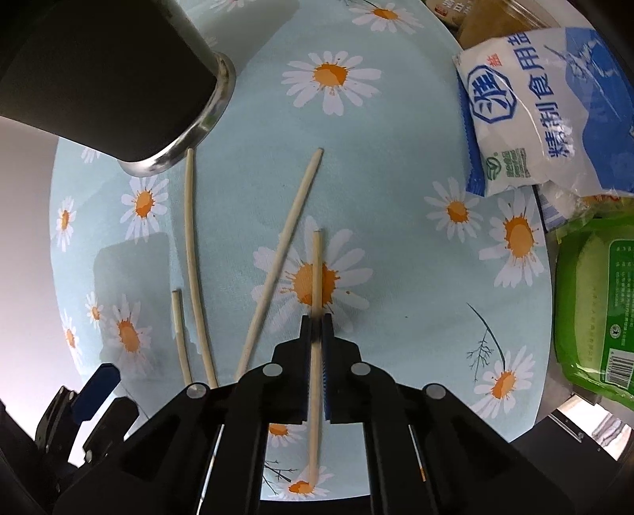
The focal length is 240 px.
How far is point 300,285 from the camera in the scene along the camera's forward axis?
5.12 inches

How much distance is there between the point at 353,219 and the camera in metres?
0.126

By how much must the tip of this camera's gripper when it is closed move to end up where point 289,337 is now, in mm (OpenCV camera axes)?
(-15, 5, 3)

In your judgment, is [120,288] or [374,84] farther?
[120,288]

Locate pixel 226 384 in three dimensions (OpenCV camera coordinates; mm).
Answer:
(-58, 79, 138)

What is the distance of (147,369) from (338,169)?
0.199 metres

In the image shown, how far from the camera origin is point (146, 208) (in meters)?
0.139

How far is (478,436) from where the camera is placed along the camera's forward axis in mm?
43

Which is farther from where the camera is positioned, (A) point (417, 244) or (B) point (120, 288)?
(B) point (120, 288)

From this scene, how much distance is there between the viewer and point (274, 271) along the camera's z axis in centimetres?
13.1

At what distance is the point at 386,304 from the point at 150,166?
0.178 metres

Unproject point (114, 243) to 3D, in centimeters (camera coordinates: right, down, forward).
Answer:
(-15.8, -1.5, 14.4)

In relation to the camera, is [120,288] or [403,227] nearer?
[403,227]

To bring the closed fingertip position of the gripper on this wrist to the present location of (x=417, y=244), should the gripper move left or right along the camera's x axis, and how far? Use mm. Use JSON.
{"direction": "right", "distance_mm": 55}

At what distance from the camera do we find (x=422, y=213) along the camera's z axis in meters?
0.122

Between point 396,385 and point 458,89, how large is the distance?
0.181 metres

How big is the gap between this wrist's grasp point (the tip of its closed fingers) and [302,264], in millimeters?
36

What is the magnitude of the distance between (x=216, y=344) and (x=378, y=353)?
0.097 metres

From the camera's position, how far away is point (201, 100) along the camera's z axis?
11.7 cm

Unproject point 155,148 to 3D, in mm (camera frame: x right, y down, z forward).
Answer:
(-105, -75, 122)

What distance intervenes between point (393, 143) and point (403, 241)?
5.7cm

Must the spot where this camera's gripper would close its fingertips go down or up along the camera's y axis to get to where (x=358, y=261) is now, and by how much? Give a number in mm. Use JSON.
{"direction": "up", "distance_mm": 37}

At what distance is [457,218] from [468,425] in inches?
4.26

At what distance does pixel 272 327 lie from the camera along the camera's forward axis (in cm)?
13.3

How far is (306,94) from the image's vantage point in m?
0.125
